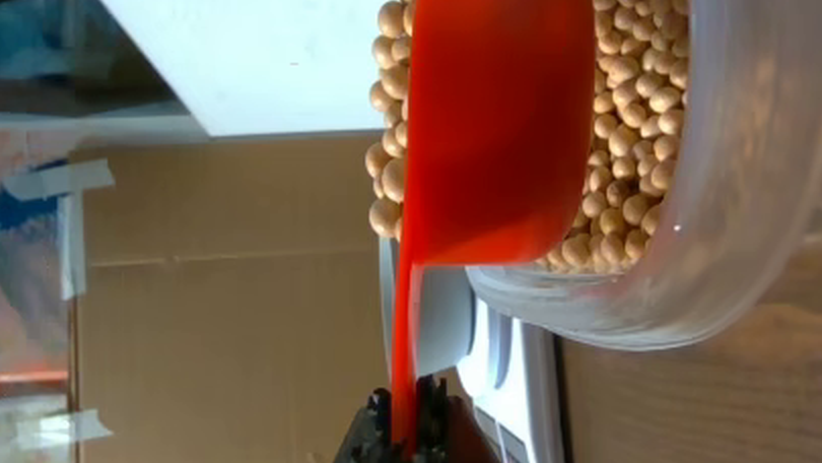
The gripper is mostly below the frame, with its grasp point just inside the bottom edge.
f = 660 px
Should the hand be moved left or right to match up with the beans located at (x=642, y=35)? right
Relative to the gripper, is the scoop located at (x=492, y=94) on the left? no
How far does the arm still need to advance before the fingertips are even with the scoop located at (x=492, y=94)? approximately 0.026 metres
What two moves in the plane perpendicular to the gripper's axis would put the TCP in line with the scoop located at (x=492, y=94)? right 0.015 metres, up 0.046 metres
